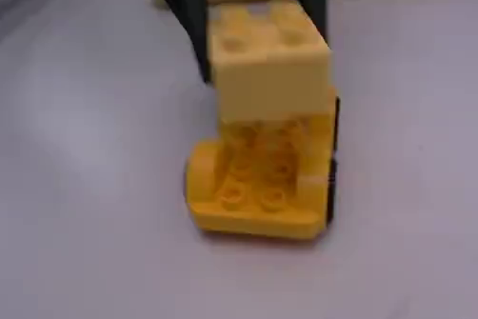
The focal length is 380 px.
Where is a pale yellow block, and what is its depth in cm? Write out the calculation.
Position in the image: (269, 59)
Edge pixels: (212, 68), (329, 53)
Apparent span = √((329 - 212)² + (68 - 53)²) = 118 px
Actual span ≈ 3.1 cm
Distance from the camera = focal length × actual span / apparent span = 380 × 3.1 / 118 = 10.0 cm
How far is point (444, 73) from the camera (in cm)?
24.2
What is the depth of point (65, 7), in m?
0.39
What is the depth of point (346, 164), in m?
0.19
